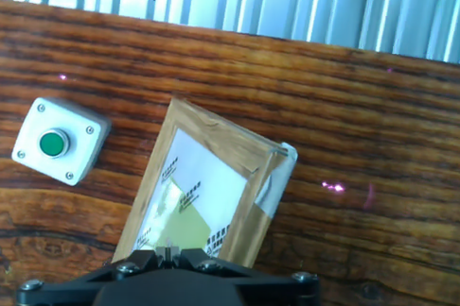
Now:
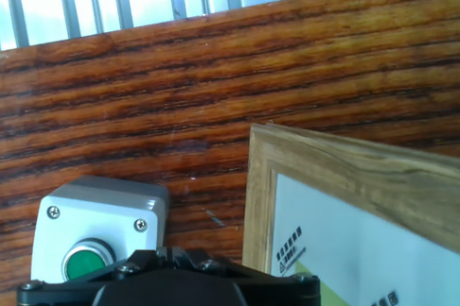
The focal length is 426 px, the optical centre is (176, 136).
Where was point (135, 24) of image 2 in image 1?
[120, 13]
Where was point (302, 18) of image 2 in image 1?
[220, 43]
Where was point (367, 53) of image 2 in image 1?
[251, 75]
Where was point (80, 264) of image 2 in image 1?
[50, 142]
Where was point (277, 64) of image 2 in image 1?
[199, 66]
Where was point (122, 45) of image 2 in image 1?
[108, 24]
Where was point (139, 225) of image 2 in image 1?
[89, 129]
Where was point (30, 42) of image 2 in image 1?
[49, 2]
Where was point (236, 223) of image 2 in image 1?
[146, 154]
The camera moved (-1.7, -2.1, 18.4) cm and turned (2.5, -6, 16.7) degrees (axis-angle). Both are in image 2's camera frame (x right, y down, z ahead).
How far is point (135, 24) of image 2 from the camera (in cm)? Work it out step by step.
In image 1: (120, 13)
Lens distortion: small
With the camera's turn undone = (120, 13) rotated by (-2.5, 6, -16.7) degrees = (135, 48)
Disparity in y = 48 − 24 = 24 px
Pixels from centre = 48 − 136 = -88 px
Depth = (focal length × move down − pixels from centre × move ahead) ÷ disparity = (426 × (-2.1) − (-88) × 18.4) ÷ 24 = (-894.6 − (-1619.2)) ÷ 24 = 724.6 ÷ 24 = 30.2 cm
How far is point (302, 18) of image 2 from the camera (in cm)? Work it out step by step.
In image 1: (220, 43)
Lens distortion: small
With the camera's turn undone = (220, 43) rotated by (-2.5, 6, -16.7) degrees = (238, 46)
Disparity in x = 238 − 302 = -64 px
Pixels from centre = 238 − 176 = 62 px
Depth = (focal length × move right − pixels from centre × move ahead) ÷ disparity = (426 × (-1.7) − 62 × 18.4) ÷ (-64) = (-724.2 − 1140.8) ÷ (-64) = -1865 ÷ (-64) = 29.1 cm
